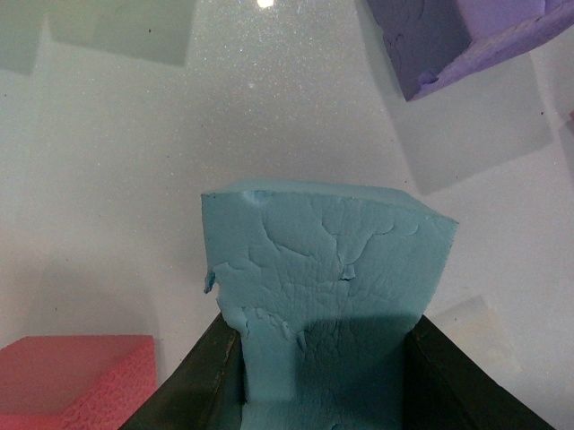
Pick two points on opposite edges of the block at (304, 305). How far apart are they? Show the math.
Real span ≈ 4.5 cm
Endpoints: (218, 305), (427, 305)
Span in the image = 427 - 218 = 209 px
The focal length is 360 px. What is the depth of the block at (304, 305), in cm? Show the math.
Depth = focal length * real span / span in the image = 360 * 4.5 / 209 = 7.8 cm
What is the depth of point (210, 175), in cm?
14.2
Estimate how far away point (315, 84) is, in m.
0.138
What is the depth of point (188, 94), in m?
0.139
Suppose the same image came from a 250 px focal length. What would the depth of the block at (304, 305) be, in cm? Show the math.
Depth = focal length * real span / span in the image = 250 * 4.5 / 209 = 5.4 cm
